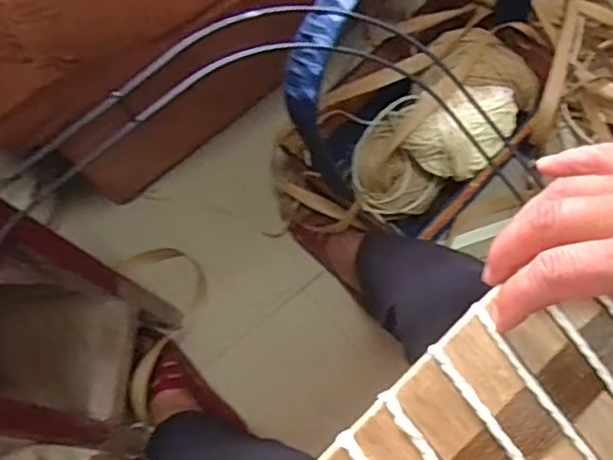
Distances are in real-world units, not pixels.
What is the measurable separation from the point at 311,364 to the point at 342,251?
0.187 meters

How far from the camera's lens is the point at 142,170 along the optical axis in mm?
1120

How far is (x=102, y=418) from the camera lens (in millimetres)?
814

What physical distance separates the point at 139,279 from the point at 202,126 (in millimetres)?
291

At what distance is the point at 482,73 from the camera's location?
0.903m

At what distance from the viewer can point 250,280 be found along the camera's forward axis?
104.2cm

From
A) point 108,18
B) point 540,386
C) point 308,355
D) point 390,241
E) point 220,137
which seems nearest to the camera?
point 540,386

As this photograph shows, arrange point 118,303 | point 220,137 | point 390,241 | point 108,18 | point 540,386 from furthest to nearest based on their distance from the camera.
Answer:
point 220,137
point 118,303
point 390,241
point 108,18
point 540,386

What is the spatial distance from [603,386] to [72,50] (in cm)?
63.4

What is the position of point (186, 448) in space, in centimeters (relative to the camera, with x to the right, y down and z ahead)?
(-13.4, 25.6, 73.0)

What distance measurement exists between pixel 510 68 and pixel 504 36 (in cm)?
5.3

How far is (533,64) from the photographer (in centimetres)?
94.5

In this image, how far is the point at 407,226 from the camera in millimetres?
993

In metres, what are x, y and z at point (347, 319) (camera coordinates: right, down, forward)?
(0.068, 0.145, 0.970)

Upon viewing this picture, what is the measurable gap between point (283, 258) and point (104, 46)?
43.9cm

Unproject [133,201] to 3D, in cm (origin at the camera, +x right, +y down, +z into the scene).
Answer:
(-28.2, -4.3, 113.8)

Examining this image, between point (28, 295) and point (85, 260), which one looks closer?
point (85, 260)

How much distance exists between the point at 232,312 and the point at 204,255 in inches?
4.56

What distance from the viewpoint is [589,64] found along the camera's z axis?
3.326 feet

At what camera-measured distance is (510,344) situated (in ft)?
0.830

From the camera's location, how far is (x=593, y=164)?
0.269 metres

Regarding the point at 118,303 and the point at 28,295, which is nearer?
the point at 118,303

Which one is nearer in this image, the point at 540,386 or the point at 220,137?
the point at 540,386
